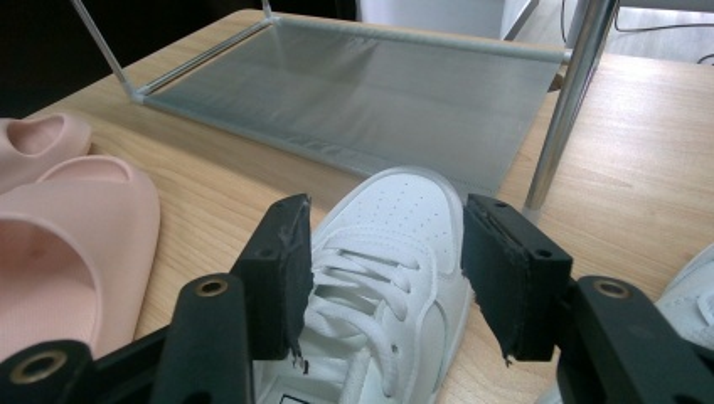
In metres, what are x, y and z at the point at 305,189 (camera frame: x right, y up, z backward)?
(-0.043, 0.010, -0.312)

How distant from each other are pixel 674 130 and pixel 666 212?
104 mm

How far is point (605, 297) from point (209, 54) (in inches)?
22.73

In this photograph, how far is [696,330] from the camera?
0.359 ft

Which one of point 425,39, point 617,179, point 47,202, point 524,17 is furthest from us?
point 524,17

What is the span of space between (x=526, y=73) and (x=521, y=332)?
0.387 meters

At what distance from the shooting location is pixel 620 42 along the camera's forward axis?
1636mm

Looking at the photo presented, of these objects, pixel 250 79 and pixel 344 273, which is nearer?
pixel 344 273

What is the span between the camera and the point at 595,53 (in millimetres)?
160

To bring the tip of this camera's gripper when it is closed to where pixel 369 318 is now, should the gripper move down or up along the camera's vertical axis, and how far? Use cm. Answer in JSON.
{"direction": "down", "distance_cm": 3.4}

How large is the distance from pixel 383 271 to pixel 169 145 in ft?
1.051

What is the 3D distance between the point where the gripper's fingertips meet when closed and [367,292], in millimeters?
43

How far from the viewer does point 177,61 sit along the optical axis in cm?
53.1

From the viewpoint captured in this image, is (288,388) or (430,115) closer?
(288,388)

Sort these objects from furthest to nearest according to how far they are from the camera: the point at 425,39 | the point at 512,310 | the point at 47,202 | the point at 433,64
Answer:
the point at 425,39 > the point at 433,64 > the point at 47,202 > the point at 512,310

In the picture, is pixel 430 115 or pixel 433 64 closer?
pixel 430 115

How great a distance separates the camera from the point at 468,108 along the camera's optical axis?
0.360 metres

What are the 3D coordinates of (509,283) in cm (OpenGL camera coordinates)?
(3.3, -1.8, -7.8)

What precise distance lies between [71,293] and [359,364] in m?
0.258

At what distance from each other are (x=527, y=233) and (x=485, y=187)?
21.5 cm

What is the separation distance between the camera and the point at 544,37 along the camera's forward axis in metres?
1.759

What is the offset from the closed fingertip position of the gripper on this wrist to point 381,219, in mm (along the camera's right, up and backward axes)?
(5, -4, -87)

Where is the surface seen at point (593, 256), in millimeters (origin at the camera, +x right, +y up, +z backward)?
(155, -36, -236)

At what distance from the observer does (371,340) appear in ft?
0.390

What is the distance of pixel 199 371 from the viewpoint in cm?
5.0

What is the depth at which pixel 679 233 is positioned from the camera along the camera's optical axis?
9.47 inches

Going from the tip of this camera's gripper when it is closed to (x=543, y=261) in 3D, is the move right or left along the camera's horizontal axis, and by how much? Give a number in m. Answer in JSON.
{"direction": "right", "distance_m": 0.027}
